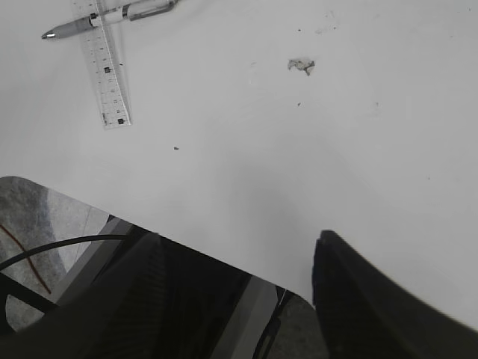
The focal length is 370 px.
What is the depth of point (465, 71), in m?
0.314
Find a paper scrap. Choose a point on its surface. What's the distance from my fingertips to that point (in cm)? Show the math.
Where the fingertips would meet: pixel (236, 242), depth ≈ 12.1 cm
Paper scrap: pixel (300, 65), depth ≈ 33.4 cm
Forward = object depth − fingertip depth = 33.4 − 12.1 = 21.3 cm
Right of the fingertips ≈ 5.6 cm
Down from the fingertips ≈ -11.6 cm
Total distance = √(forward² + right² + down²) = √(21.3² + 5.6² + (-11.6)²) = 24.9 cm
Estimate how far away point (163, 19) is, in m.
0.348
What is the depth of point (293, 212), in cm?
34.6
